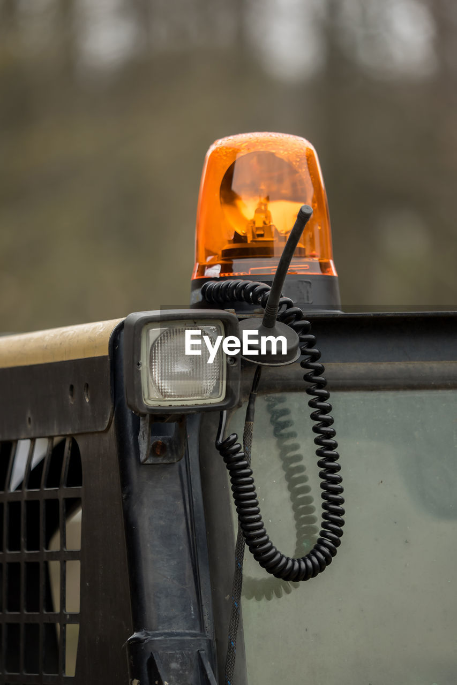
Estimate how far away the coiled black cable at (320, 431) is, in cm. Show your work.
Opposite edges: (256, 282), (294, 582)
Real span ≈ 31.0 cm
Span in the image = √((294 - 256)² + (582 - 282)²) = 302 px
Focal length ≈ 3370 px
Depth = focal length · real span / span in the image = 3370 · 31.0 / 302 = 345.9 cm
